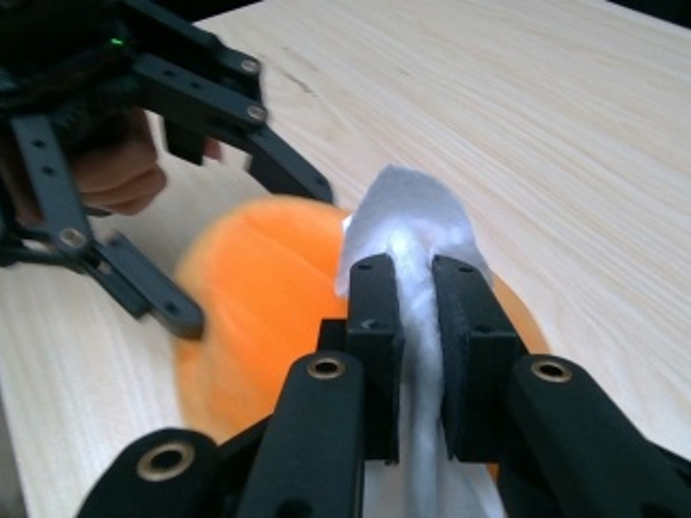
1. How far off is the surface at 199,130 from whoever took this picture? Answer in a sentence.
Its depth is about 7.1 inches.
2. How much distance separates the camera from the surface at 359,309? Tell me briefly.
Looks like 3.1 inches.
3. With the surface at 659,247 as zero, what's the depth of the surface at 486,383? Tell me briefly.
-7.4 inches, approximately.
